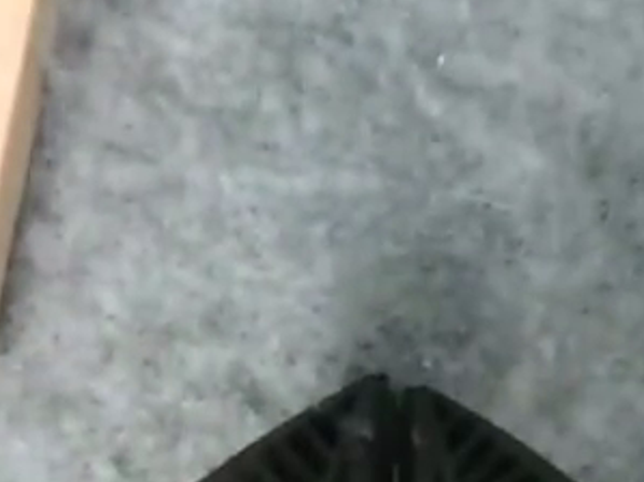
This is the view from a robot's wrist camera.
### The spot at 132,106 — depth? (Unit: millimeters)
Its depth is about 112 millimeters.

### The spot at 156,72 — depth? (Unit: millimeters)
Its depth is about 111 millimeters.

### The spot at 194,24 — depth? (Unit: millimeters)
Its depth is about 110 millimeters.

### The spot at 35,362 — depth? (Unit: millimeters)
Its depth is about 120 millimeters.

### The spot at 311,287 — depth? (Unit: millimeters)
Its depth is about 115 millimeters.

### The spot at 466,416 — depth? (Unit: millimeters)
Its depth is about 109 millimeters.

